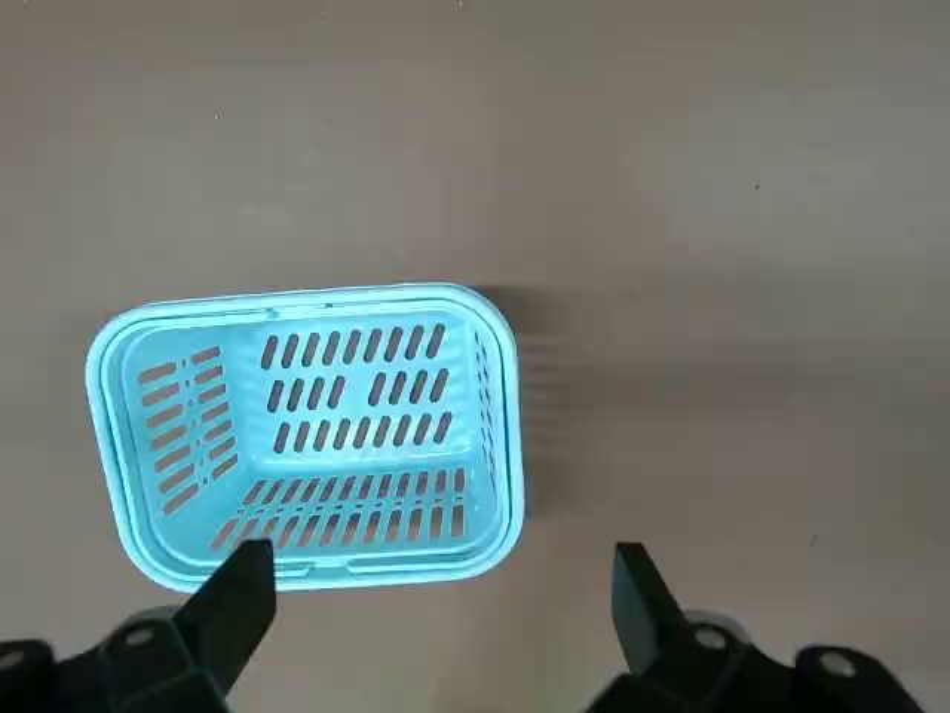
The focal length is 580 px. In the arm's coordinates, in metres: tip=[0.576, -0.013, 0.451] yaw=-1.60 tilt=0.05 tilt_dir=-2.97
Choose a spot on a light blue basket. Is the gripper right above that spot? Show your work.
Light blue basket: pixel (297, 302)
Where the gripper would land: (471, 341)
Offset right in the image ≈ -0.123 m
Offset up in the image ≈ 0.049 m
Image right, in the arm's axes = (cos(yaw), sin(yaw)) = (cos(-1.60), sin(-1.60)) = (-0.029, -1.000)
Image up, in the arm's axes = (-sin(yaw), cos(yaw)) = (1.000, -0.029)
Move = offset right × image right + offset up × image up = -0.123 × (-0.029, -1.000) + 0.049 × (1.000, -0.029) = (0.053, 0.122) m
Target = tip + move = (0.576, -0.013) + (0.053, 0.122) = (0.629, 0.109) m
Length of the move = √(0.053² + 0.122²) = 0.133 m
Lined up (within 0.02 m)? 0.133 ≥ 0.02, so no
